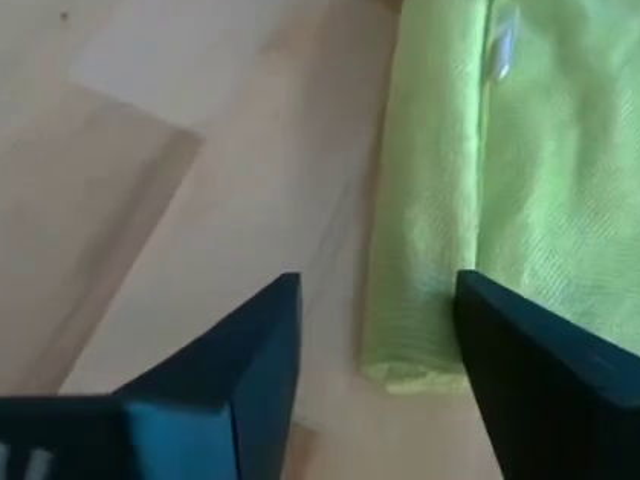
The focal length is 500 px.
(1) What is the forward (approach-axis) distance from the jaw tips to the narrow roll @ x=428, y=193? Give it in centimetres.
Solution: Roughly 1.3 centimetres ahead of the tips.
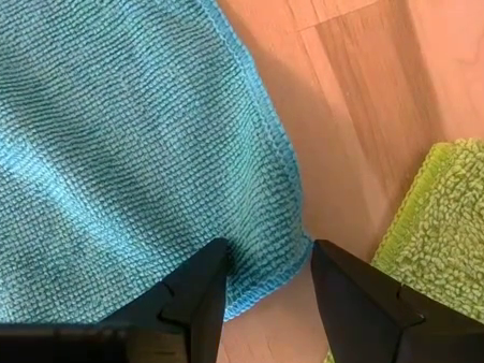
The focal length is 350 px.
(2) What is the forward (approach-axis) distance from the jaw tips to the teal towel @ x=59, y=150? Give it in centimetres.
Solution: Roughly 2.7 centimetres ahead of the tips.
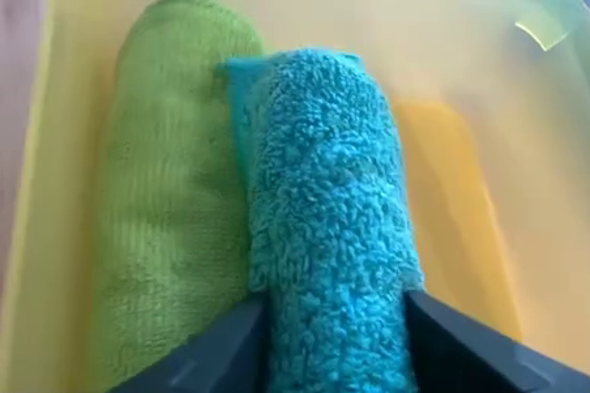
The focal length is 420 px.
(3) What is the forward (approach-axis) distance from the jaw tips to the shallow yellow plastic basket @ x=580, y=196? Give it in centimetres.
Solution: Roughly 13.1 centimetres ahead of the tips.
